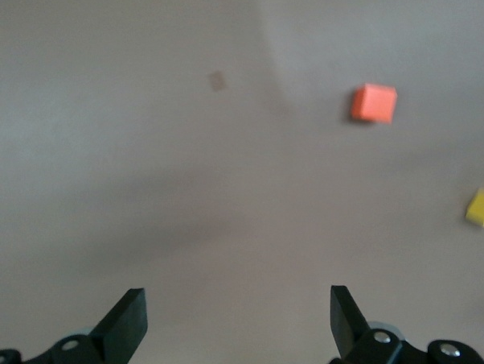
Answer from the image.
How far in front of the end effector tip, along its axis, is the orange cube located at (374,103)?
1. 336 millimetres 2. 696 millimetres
1. 336 millimetres
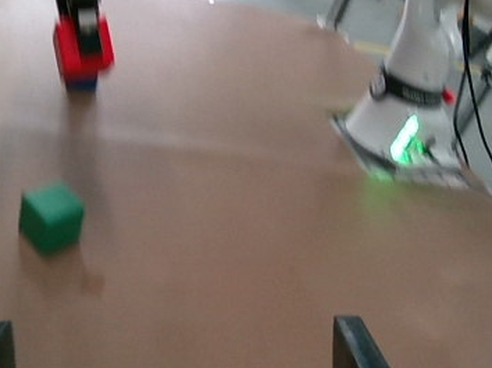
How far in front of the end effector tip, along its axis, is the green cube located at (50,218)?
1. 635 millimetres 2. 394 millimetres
2. 394 millimetres
